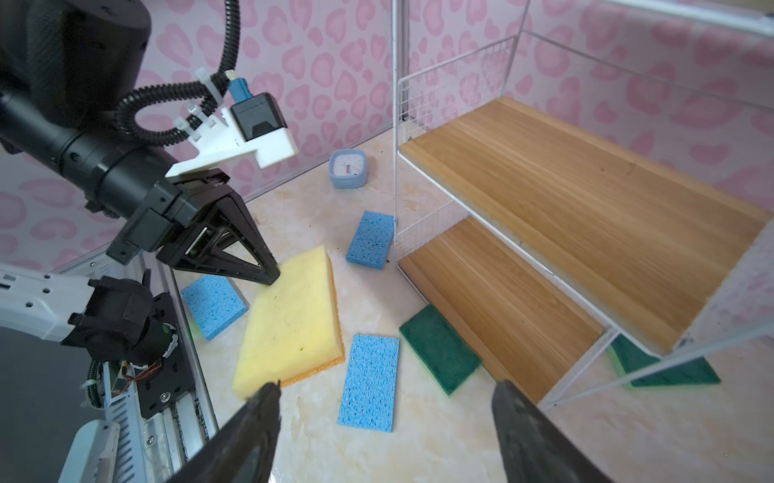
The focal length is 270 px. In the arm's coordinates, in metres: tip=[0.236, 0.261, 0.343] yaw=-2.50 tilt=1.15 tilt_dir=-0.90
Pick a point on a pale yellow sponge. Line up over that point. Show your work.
Pale yellow sponge: pixel (291, 346)
Where the gripper would land: (402, 457)
Offset right in the picture ≈ -0.068 m
Offset up in the picture ≈ 0.044 m
Picture right, in the arm's axes = (cos(yaw), sin(yaw)) = (cos(-2.50), sin(-2.50)) = (-0.801, -0.598)
Picture up, in the arm's axes = (-sin(yaw), cos(yaw)) = (0.598, -0.801)
Move = offset right · picture right + offset up · picture up = -0.068 · (-0.801, -0.598) + 0.044 · (0.598, -0.801) = (0.081, 0.005) m
Target = tip + move = (0.236, 0.261) + (0.081, 0.005) = (0.317, 0.266) m
Distance to move = √(0.081² + 0.005²) = 0.081 m
Lined up before moving (within 0.02 m)? 0.081 ≥ 0.02, so no
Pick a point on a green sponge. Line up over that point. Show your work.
Green sponge: pixel (442, 349)
Where the gripper would land: (402, 457)
Offset right in the picture ≈ 0.065 m
Offset up in the picture ≈ 0.122 m
Picture right, in the arm's axes = (cos(yaw), sin(yaw)) = (cos(-2.50), sin(-2.50)) = (-0.801, -0.598)
Picture up, in the arm's axes = (-sin(yaw), cos(yaw)) = (0.598, -0.801)
Move = offset right · picture right + offset up · picture up = 0.065 · (-0.801, -0.598) + 0.122 · (0.598, -0.801) = (0.021, -0.137) m
Target = tip + move = (0.236, 0.261) + (0.021, -0.137) = (0.257, 0.124) m
Distance to move = √(0.021² + (-0.137)²) = 0.139 m
Lined up before moving (within 0.02 m)? 0.139 ≥ 0.02, so no
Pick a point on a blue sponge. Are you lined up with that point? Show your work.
Blue sponge: pixel (369, 384)
Where the gripper would land: (402, 457)
Offset right in the picture ≈ -0.045 m
Offset up in the picture ≈ 0.079 m
Picture right, in the arm's axes = (cos(yaw), sin(yaw)) = (cos(-2.50), sin(-2.50)) = (-0.801, -0.598)
Picture up, in the arm's axes = (-sin(yaw), cos(yaw)) = (0.598, -0.801)
Move = offset right · picture right + offset up · picture up = -0.045 · (-0.801, -0.598) + 0.079 · (0.598, -0.801) = (0.083, -0.036) m
Target = tip + move = (0.236, 0.261) + (0.083, -0.036) = (0.319, 0.225) m
Distance to move = √(0.083² + (-0.036)²) = 0.090 m
Lined up (within 0.02 m)? 0.090 ≥ 0.02, so no
